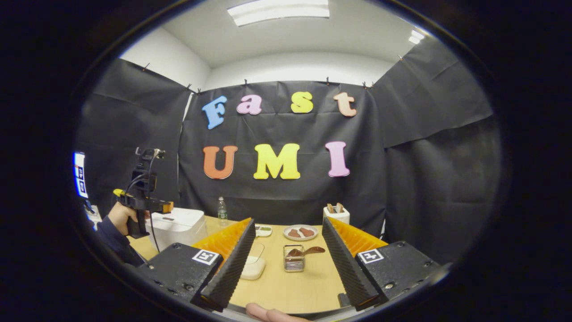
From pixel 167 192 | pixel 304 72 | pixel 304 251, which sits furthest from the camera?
pixel 304 72

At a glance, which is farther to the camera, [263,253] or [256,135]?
[256,135]

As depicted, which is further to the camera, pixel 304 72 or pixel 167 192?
pixel 304 72

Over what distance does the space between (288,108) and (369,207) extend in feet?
3.90

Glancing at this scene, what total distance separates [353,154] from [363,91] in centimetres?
86.4

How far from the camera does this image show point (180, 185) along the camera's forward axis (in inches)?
41.31

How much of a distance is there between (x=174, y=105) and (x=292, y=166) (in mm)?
1407

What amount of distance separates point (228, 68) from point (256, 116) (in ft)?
5.90

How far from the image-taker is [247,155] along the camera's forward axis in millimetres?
1120

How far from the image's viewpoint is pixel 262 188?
107.2cm

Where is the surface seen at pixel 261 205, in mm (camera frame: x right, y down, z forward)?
(-201, 368, 1046)

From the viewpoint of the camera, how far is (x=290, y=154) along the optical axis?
1113 millimetres

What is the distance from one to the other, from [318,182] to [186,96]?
1723mm

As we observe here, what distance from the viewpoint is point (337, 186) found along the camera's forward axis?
1.01 metres

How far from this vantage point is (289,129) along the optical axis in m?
1.16

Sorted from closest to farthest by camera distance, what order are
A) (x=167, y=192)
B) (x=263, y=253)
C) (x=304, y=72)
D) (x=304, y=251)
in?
(x=304, y=251) → (x=263, y=253) → (x=167, y=192) → (x=304, y=72)

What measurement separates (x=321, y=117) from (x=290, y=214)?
0.94 m

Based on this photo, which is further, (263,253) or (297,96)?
(297,96)

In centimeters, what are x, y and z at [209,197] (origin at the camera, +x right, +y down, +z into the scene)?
(-64.8, 32.2, 103.4)

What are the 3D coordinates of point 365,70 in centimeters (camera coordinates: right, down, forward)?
(123.5, -166.7, 154.0)

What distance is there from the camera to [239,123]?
1187mm

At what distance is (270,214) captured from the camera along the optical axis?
1032 mm

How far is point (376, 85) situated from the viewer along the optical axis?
3.449 ft
